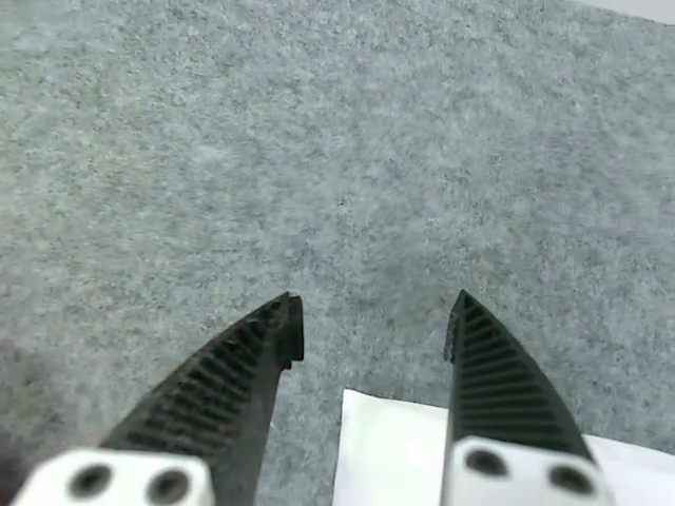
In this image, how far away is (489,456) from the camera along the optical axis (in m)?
0.08

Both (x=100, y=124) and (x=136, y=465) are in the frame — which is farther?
(x=100, y=124)

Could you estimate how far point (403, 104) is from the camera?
0.22 meters

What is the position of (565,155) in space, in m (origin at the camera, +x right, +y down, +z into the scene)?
(0.108, -0.042, 0.222)

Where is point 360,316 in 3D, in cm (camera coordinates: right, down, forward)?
(1.1, 2.8, 19.4)

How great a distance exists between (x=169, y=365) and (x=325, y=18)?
165mm

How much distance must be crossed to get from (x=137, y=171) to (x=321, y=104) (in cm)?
8.2

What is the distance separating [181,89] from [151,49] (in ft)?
0.07

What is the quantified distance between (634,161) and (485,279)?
0.319ft

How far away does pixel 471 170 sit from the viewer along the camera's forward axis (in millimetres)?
214

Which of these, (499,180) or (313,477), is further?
(499,180)

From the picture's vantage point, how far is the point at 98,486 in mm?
73

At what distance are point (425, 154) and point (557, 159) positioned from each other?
0.06 m

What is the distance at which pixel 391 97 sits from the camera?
0.708 ft

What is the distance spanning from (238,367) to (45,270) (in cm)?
11.9

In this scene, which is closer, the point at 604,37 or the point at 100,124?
the point at 100,124

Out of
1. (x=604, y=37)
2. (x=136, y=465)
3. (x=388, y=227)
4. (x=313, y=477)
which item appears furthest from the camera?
(x=604, y=37)

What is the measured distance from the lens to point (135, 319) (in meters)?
0.18

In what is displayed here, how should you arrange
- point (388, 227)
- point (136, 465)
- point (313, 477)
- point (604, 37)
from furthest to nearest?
1. point (604, 37)
2. point (388, 227)
3. point (313, 477)
4. point (136, 465)

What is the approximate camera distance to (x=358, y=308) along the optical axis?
0.637 ft

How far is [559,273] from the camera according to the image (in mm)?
210

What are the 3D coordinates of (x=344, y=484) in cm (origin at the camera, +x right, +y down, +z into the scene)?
(0.5, 8.7, 17.6)

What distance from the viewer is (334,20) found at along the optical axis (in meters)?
0.22
